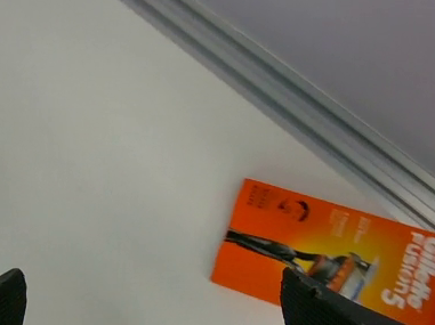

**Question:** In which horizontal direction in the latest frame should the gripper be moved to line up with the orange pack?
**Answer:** right

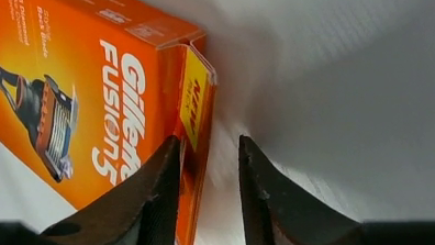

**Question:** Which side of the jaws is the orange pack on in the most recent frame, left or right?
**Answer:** left

